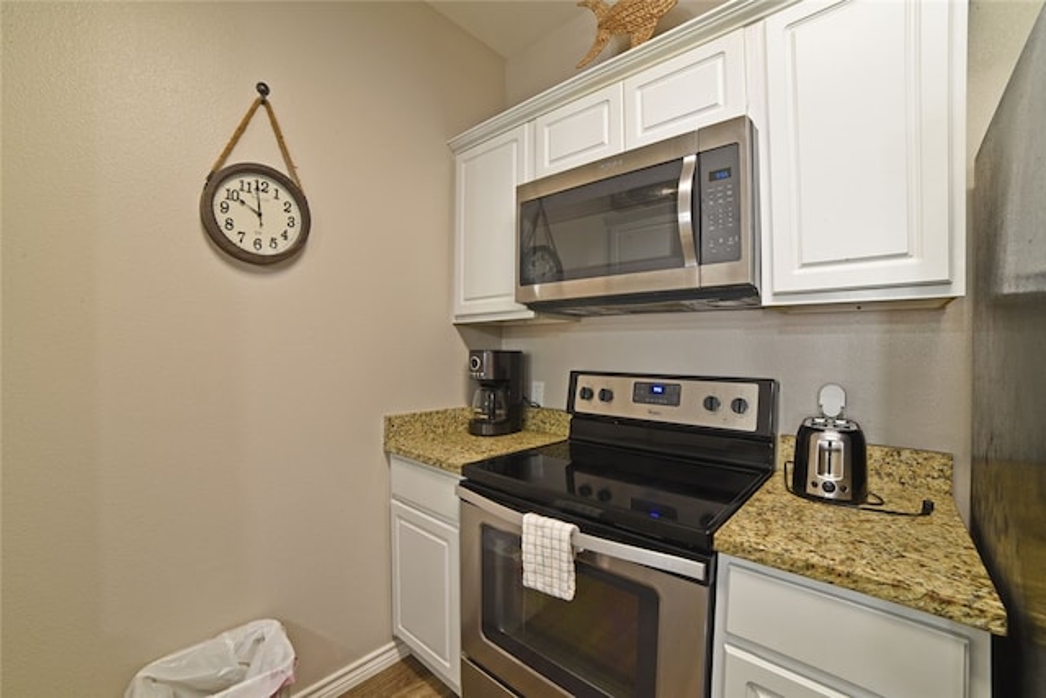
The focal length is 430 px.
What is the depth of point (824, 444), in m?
1.088
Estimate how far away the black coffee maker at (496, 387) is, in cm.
189.4
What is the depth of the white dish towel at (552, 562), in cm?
110.4
